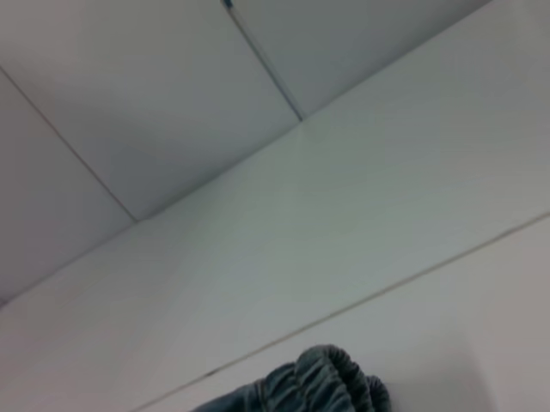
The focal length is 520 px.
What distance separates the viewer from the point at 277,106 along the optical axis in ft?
3.005

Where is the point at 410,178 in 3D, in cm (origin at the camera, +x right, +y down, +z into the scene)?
(12.5, -2.7, 50.3)

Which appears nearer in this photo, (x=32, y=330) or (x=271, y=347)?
(x=271, y=347)

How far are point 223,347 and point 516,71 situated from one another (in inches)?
16.25

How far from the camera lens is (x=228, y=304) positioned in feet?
1.695

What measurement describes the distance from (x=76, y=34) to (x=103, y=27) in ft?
0.161

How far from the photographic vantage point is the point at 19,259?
42.39 inches

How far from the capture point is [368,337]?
0.350 metres

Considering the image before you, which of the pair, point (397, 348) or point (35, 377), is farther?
point (35, 377)

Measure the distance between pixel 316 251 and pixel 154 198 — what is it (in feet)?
1.933

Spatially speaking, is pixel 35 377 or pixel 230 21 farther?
pixel 230 21

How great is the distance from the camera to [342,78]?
88.3 centimetres

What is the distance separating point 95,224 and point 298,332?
0.743 metres

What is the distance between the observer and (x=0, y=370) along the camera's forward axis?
776 millimetres

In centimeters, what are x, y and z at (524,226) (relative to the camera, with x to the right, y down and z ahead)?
(16.4, 1.3, 35.1)

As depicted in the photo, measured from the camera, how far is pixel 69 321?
0.775 meters

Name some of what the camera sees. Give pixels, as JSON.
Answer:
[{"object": "gathered waist", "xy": [321, 382]}]

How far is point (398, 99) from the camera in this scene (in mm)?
709
